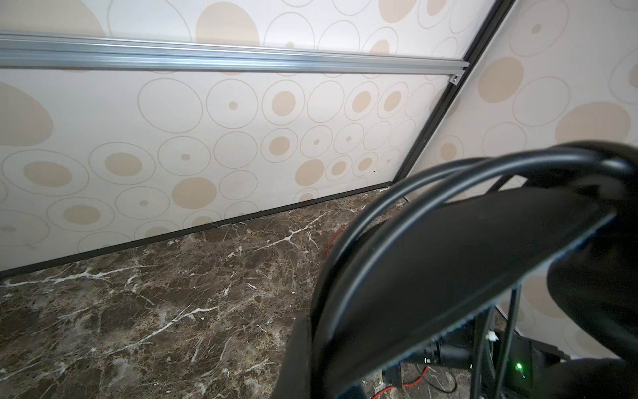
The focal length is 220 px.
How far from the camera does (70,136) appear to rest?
380 mm

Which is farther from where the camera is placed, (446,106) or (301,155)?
(446,106)

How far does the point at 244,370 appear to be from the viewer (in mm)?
447

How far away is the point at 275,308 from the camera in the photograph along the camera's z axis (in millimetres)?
533

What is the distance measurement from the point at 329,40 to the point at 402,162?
1.880 ft

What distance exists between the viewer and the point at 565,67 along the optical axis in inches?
19.84

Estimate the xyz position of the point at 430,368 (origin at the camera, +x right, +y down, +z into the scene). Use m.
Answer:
(0.258, 0.366, 0.518)

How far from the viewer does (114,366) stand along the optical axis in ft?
1.35

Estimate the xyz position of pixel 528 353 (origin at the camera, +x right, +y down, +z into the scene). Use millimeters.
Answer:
(259, 178, 279)

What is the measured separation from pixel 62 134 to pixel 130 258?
11.37 inches

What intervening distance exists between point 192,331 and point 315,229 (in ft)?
1.27

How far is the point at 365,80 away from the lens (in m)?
0.57

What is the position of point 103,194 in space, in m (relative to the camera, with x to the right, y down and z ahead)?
(-0.464, -0.010, 0.473)

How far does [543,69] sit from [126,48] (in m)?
0.84

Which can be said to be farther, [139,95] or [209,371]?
[209,371]

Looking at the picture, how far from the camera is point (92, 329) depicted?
1.438 feet

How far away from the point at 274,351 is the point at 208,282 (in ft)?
0.71

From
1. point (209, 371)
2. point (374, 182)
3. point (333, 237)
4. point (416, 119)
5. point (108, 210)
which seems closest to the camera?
point (209, 371)

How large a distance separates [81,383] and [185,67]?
545 millimetres

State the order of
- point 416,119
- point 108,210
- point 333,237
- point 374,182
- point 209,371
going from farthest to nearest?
1. point 374,182
2. point 416,119
3. point 333,237
4. point 108,210
5. point 209,371

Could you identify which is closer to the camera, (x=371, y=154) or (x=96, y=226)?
(x=96, y=226)

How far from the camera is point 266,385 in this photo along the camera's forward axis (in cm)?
44.1

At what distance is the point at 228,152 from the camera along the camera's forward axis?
542 millimetres
